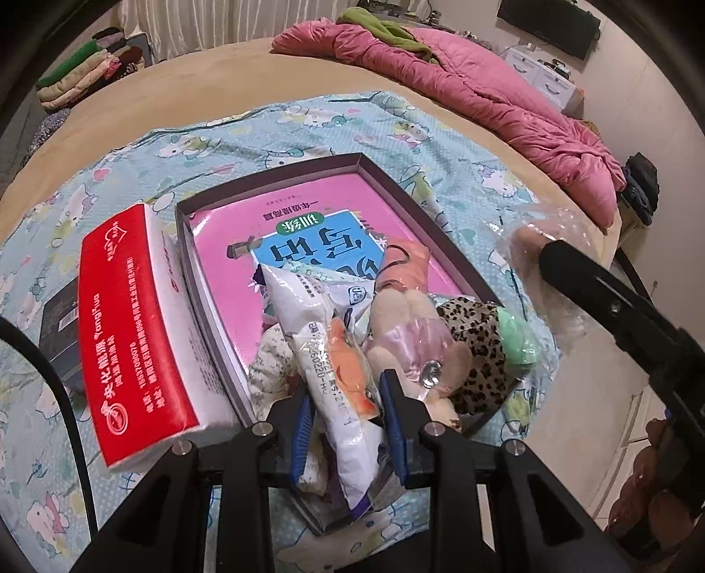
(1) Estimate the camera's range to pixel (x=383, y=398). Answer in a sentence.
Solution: It's 10.1 cm away.
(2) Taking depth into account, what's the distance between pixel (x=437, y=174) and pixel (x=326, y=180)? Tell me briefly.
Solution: 16.4 cm or so.
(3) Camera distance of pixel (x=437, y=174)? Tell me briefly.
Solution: Roughly 33.9 cm from the viewpoint.
